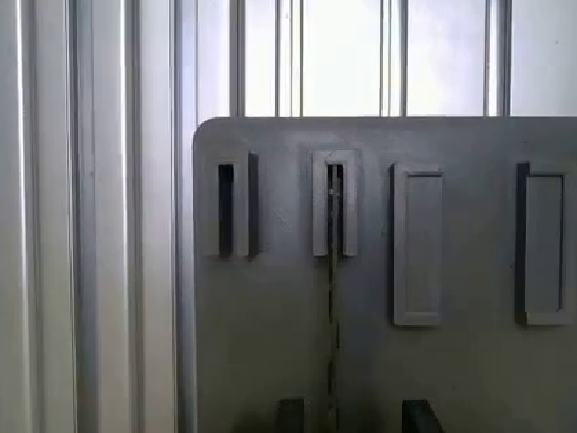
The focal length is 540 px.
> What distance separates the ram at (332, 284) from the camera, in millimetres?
From the lens, the ram at (332, 284) is about 198mm away.
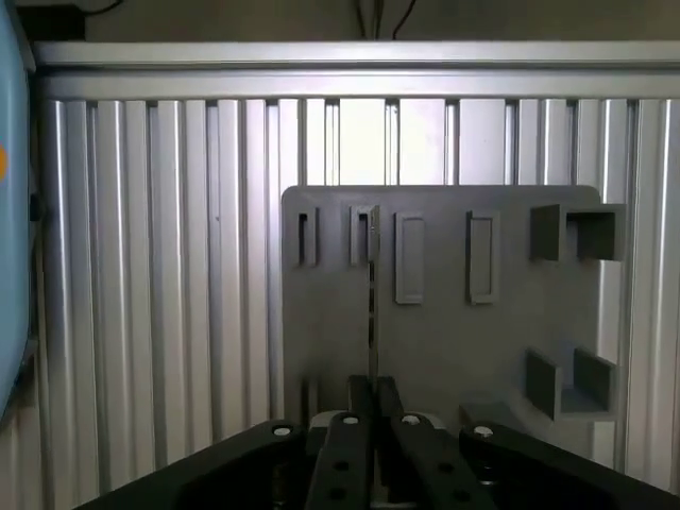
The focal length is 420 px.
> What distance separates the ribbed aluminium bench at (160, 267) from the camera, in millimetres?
From the lens, the ribbed aluminium bench at (160, 267) is about 282mm away.
